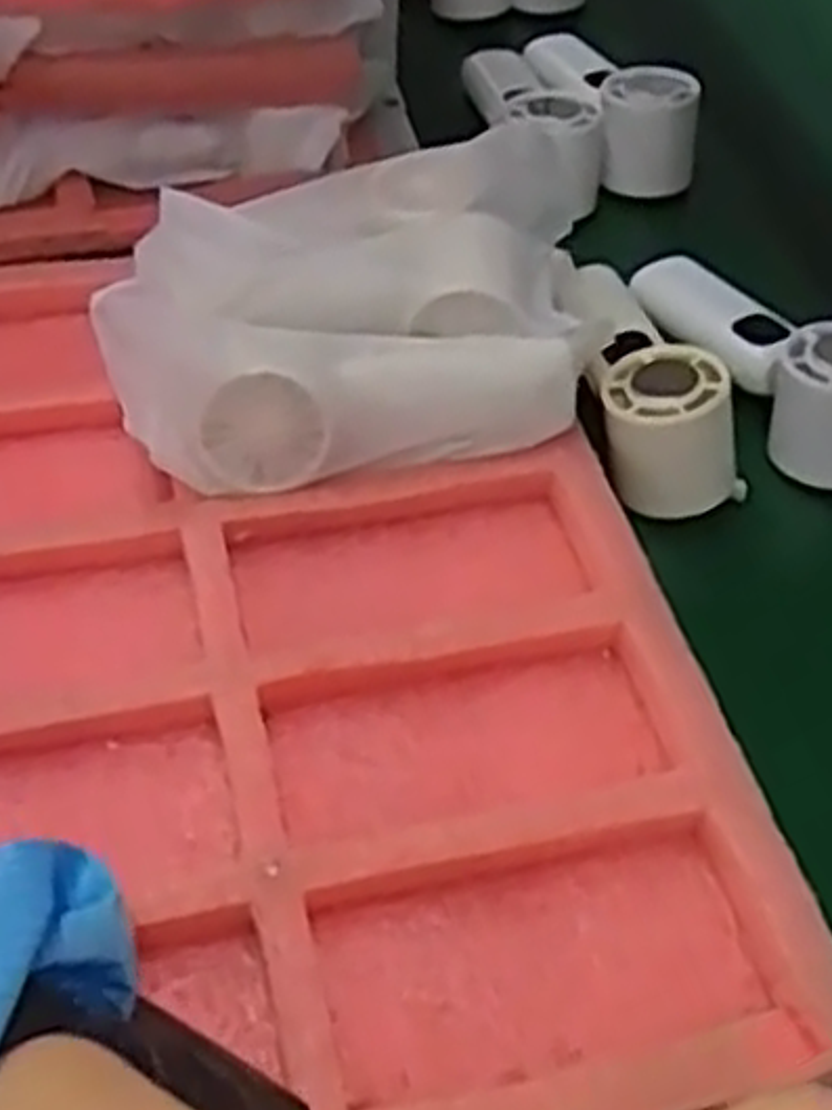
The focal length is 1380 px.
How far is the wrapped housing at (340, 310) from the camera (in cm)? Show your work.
Endpoints: (90, 313), (575, 214)
Actual size ≈ 21.5 cm
Size in pixels = √((575 - 90)² + (313 - 214)²) = 495 px
Distance = focal length × actual size / size in pixels = 1380 × 21.5 / 495 = 59.9 cm
